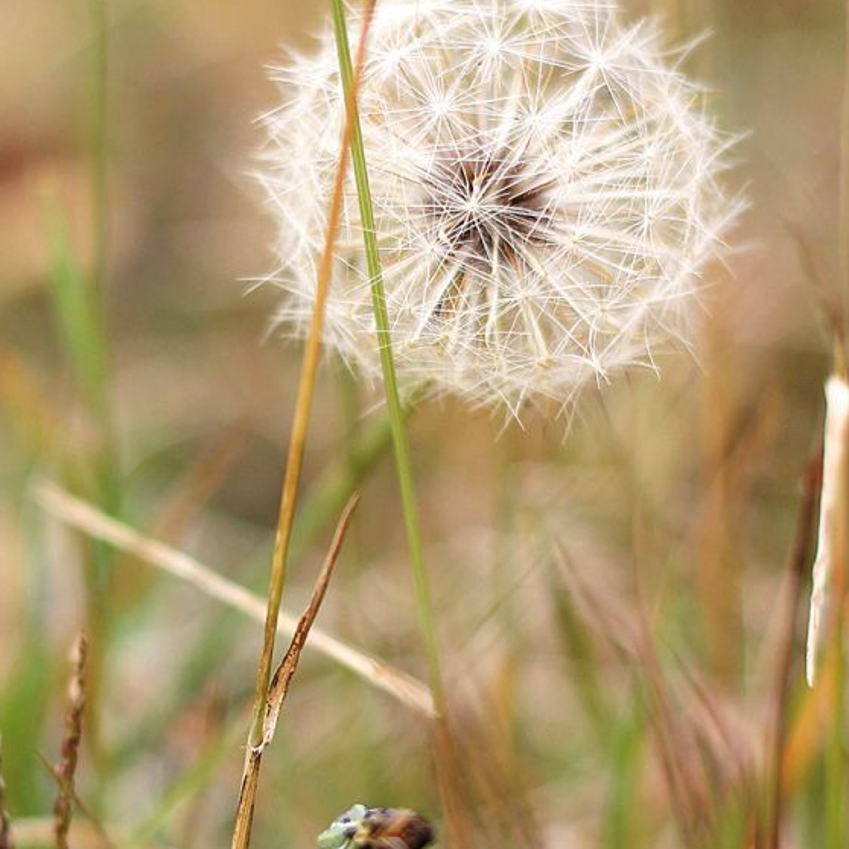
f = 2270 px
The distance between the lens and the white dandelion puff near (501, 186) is 22.5 cm.
